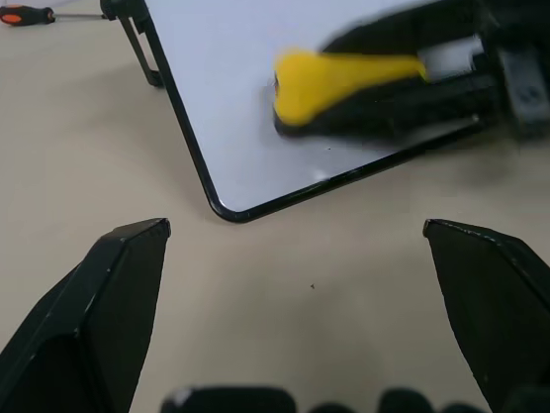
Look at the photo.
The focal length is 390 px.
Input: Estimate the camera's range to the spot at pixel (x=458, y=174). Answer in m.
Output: ~0.185 metres
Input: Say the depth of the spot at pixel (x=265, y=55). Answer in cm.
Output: ~19.3 centimetres
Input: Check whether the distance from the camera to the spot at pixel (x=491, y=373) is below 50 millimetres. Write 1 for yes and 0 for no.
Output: 0
